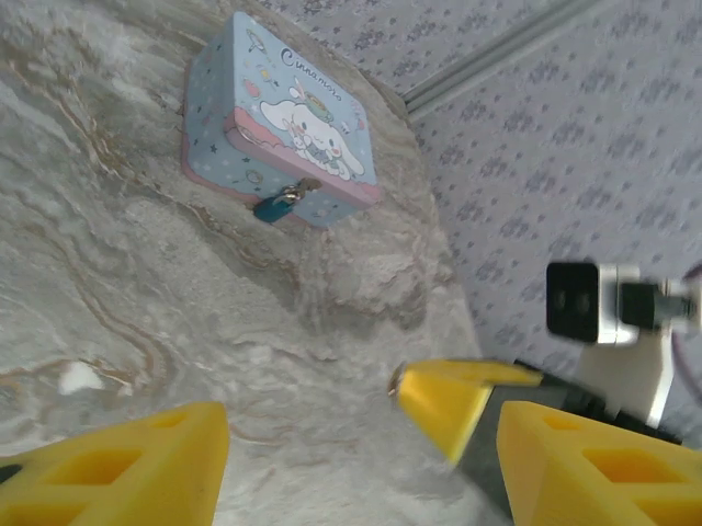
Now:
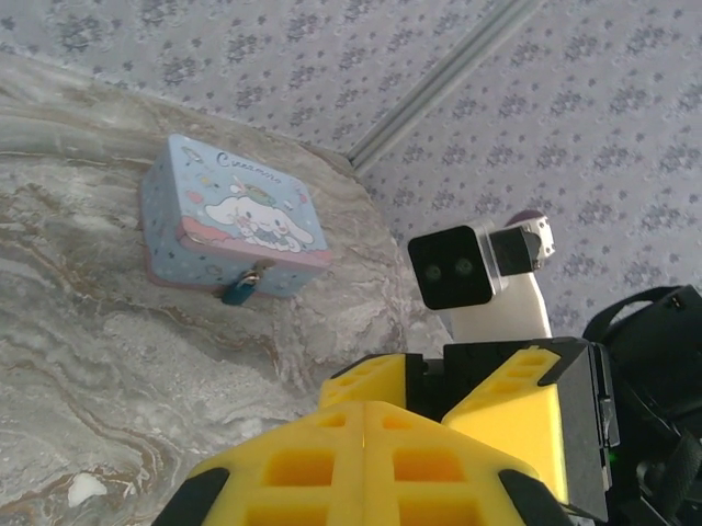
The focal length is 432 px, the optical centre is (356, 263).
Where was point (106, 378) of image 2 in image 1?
[121, 266]
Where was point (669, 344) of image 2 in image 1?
out of view
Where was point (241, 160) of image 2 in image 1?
[306, 64]
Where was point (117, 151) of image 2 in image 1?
[171, 21]
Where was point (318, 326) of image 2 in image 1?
[345, 265]
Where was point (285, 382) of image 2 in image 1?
[302, 316]
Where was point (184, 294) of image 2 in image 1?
[216, 196]
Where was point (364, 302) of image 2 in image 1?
[393, 253]
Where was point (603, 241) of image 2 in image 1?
[656, 249]
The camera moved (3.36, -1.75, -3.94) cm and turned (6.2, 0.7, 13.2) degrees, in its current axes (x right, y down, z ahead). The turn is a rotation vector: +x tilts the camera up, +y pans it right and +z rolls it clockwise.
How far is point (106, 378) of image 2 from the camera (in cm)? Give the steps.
Match in image 1: (121, 266)
Lens distortion: small
Without the rotation = (121, 266) rotated by (-6.2, -0.7, -13.2) degrees = (123, 368)
Disparity in x = 123 - 106 = 17 px
Pixels from centre = 123 - 356 = -233 px
Depth = (focal length * move right - pixels from centre * move ahead) / disparity = (432 * 3.36 - (-233) * (-3.94)) / 17 = (1451.52 - 918.02) / 17 = 533.5 / 17 = 31.4 cm
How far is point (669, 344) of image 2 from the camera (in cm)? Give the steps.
Match in image 1: out of view, so can't triangulate
Estimated depth ~ 21.3 cm
